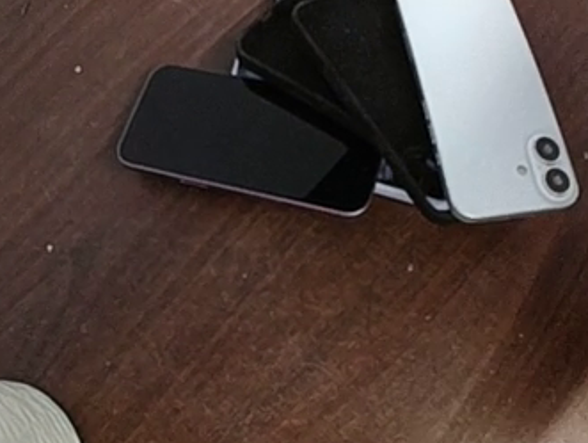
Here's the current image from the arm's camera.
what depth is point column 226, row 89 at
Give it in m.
From the viewpoint of this photo, point column 226, row 89 is 0.340 m away.
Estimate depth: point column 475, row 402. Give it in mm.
The range from the camera to point column 475, row 402 is 293 mm.
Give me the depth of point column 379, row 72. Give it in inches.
Point column 379, row 72 appears at a camera distance of 12.3 in.
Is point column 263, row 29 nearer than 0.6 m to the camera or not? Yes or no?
yes
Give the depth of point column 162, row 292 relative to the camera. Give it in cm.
The distance from the camera to point column 162, row 292 is 32.6 cm.
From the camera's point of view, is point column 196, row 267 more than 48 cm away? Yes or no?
no
